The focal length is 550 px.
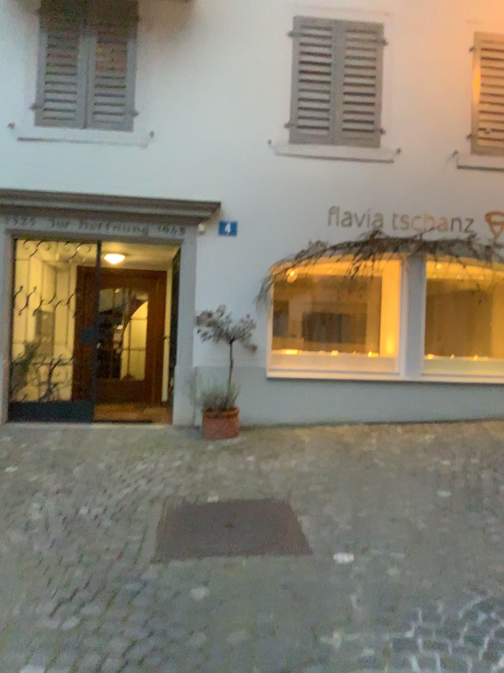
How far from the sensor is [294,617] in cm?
236

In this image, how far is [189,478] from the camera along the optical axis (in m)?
4.32

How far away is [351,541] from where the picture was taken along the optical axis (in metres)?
3.13

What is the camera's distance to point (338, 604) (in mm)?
2463

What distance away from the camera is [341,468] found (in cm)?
455

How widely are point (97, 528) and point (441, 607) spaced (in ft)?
6.50

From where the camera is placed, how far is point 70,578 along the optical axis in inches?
108

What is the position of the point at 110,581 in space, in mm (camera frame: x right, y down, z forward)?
(-684, 1223, 2695)

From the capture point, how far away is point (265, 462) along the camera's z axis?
4.72 metres

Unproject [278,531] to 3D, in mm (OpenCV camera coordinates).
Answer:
(163, 1200, 3299)

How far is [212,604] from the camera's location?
2.46m

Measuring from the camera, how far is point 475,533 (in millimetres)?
3250

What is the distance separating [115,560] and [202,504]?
2.98 feet

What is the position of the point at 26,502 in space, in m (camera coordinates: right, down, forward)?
(-1.53, 1.18, 3.78)
